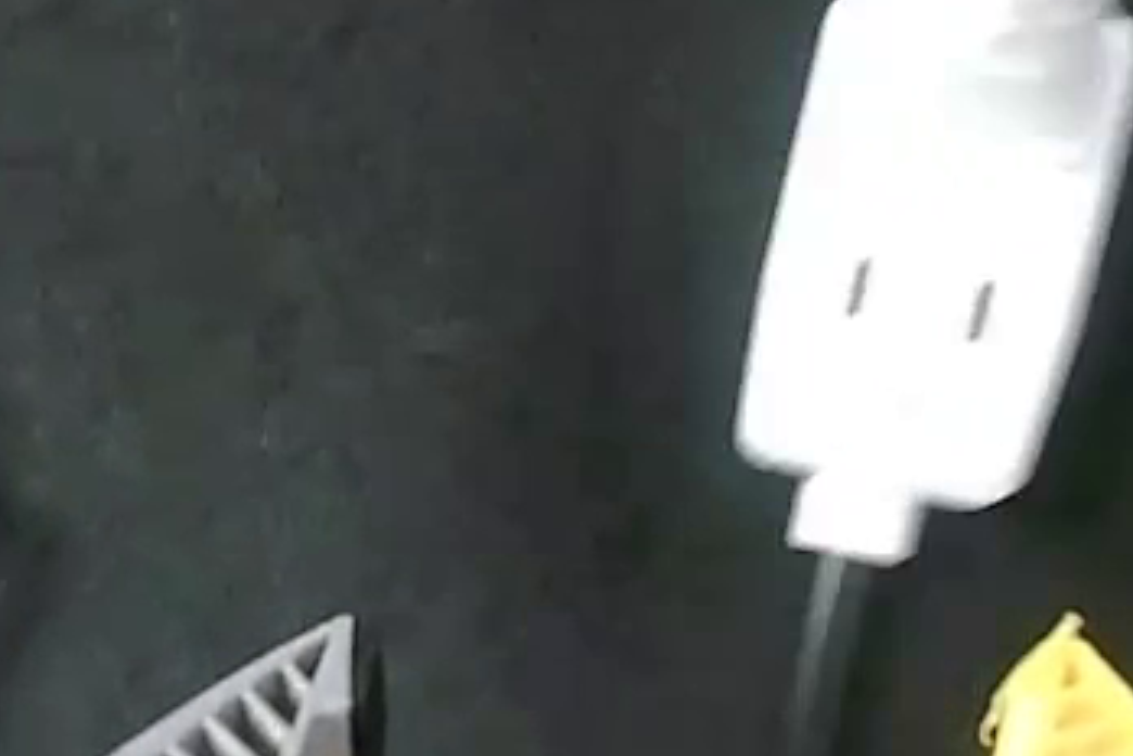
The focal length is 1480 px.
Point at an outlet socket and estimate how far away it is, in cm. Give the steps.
Pixel: (939, 255)
Opposite edges: (786, 182), (1103, 257)
Span in pixels = sqrt((1103 - 786)^2 + (257 - 182)^2) = 326 px
Real span ≈ 3.1 cm
Distance = focal length * real span / span in pixels = 1480 * 3.1 / 326 = 14.1 cm
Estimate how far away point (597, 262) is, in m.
0.163
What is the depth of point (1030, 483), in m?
0.156
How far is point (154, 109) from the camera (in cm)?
17.3
